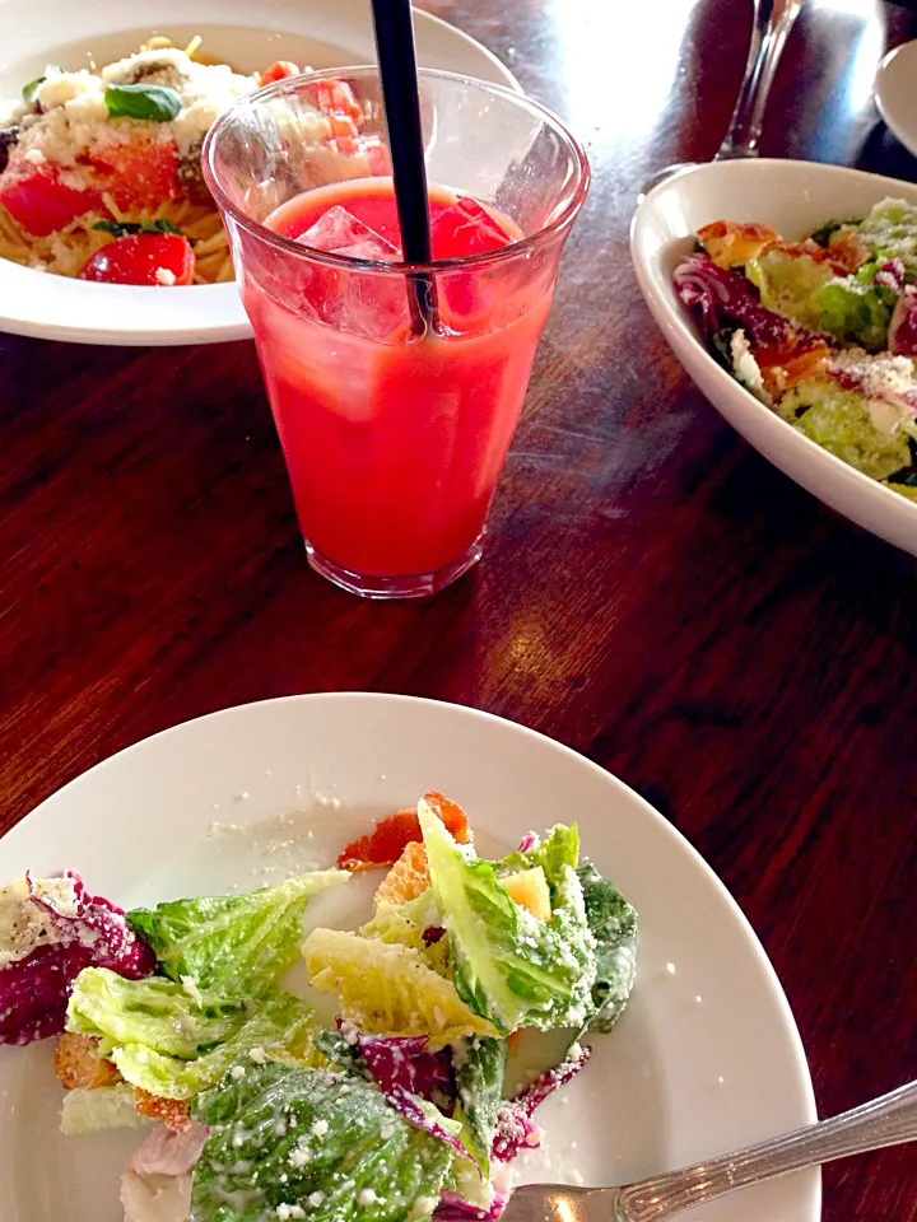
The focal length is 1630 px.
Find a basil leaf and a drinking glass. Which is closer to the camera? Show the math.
Basil leaf: at (136, 227), depth ≈ 55.1 cm
Drinking glass: at (364, 327), depth ≈ 35.6 cm
Compare the depths: 35.6 < 55.1
Closer: drinking glass
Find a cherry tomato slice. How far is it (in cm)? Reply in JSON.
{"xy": [143, 260], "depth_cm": 51.2}
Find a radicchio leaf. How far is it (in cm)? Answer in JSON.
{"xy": [727, 302], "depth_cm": 45.1}
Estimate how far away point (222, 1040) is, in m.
0.33
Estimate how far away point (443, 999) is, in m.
0.32
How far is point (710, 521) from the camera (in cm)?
43.9
